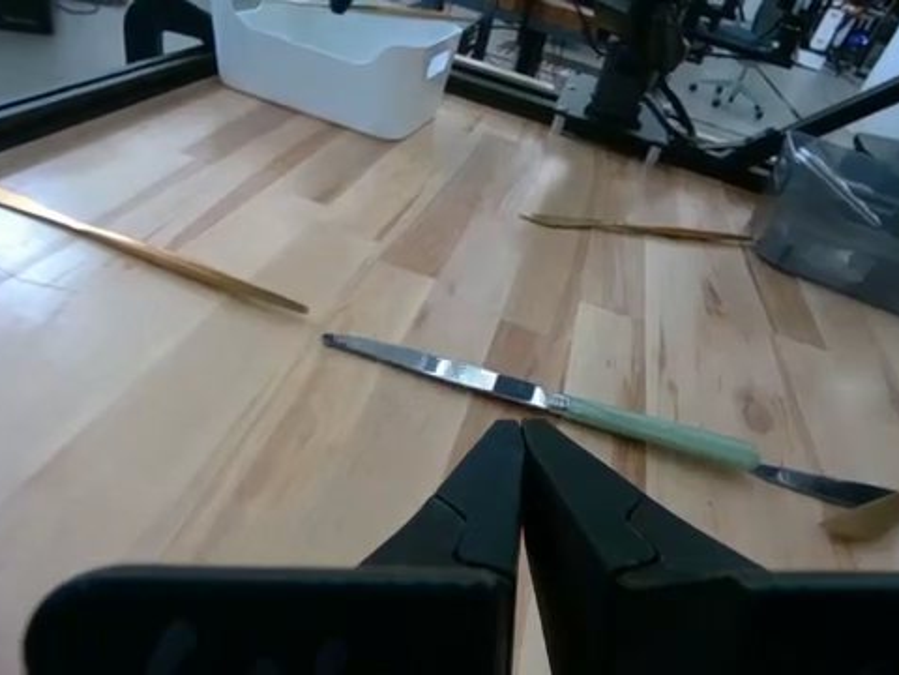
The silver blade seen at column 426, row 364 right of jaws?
No
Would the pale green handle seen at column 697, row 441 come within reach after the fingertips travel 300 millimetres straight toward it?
Yes
